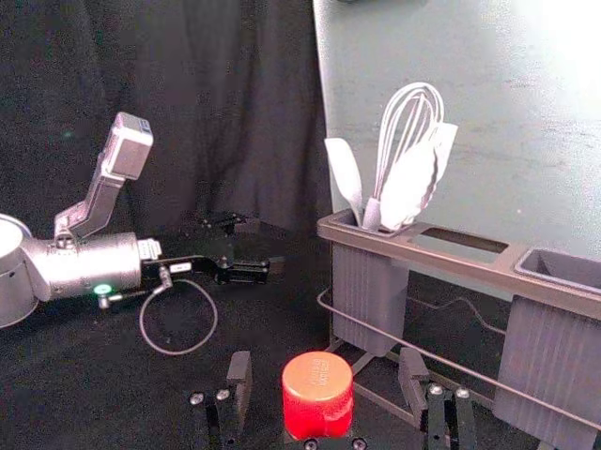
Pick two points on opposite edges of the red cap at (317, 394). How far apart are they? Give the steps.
Actual size ≈ 2.8 cm
Opposite edges: (282, 396), (352, 393)
Size in pixels = √((352 - 282)² + (396 - 393)²) = 70 px
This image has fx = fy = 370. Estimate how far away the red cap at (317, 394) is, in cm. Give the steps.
Depth = focal length × actual size / size in pixels = 370 × 2.8 / 70 = 14.8 cm
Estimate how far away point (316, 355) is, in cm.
16.4
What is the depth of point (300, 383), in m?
0.149
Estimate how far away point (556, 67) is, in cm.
63.4
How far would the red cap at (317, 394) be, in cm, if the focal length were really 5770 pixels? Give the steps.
Depth = focal length × actual size / size in pixels = 5770 × 2.8 / 70 = 230.8 cm
